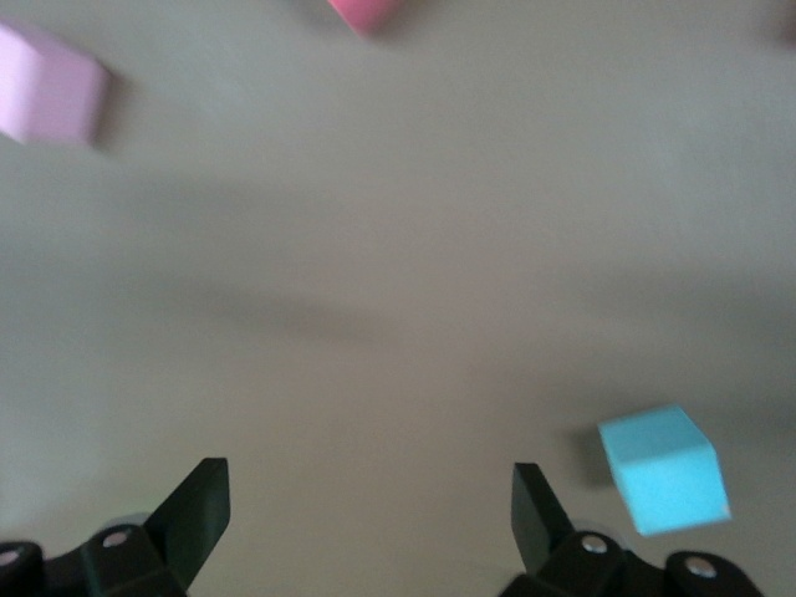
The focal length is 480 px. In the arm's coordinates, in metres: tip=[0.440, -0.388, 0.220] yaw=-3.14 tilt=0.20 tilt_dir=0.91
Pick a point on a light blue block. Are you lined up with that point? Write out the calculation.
Light blue block: at (663, 469)
Where the gripper would land: (424, 312)
Gap right in the picture ≈ 0.170 m
Gap up in the picture ≈ -0.095 m
Picture right, in the arm's axes = (cos(yaw), sin(yaw)) = (cos(-3.14), sin(-3.14)) = (-1.000, -0.002)
Picture up, in the arm's axes = (-sin(yaw), cos(yaw)) = (0.002, -1.000)
Move = gap right × picture right + gap up × picture up = 0.170 × (-1.000, -0.002) + (-0.095) × (0.002, -1.000) = (-0.170, 0.095) m
Target = tip + move = (0.440, -0.388) + (-0.170, 0.095) = (0.270, -0.293) m
Distance to move = √((-0.170)² + 0.095²) = 0.195 m
Lined up (within 0.02 m)? 0.195 ≥ 0.02, so no
